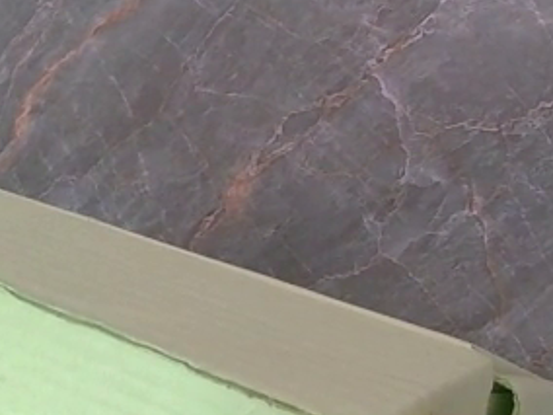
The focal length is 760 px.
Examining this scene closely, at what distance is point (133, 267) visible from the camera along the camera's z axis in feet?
0.457

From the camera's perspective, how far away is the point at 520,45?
0.735 ft

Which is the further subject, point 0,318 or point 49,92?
point 49,92

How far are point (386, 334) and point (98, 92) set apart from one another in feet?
0.723

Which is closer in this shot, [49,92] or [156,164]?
[156,164]

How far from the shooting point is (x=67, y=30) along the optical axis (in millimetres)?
329

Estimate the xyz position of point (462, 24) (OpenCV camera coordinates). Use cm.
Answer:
(5.9, -5.9, 23.6)

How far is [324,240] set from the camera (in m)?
0.246

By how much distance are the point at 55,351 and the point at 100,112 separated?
17.6cm

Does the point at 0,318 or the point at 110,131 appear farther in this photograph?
the point at 110,131

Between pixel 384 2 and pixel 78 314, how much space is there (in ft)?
0.557

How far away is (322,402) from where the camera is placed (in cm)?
9.7

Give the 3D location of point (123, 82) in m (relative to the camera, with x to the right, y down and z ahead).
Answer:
(-0.058, -0.048, 0.306)

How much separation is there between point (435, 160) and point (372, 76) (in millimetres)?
38

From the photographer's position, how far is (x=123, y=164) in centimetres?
29.7

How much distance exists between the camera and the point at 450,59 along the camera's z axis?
236 millimetres

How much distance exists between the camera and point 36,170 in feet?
1.049

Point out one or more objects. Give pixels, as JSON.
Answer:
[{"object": "paper box", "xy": [96, 339]}]
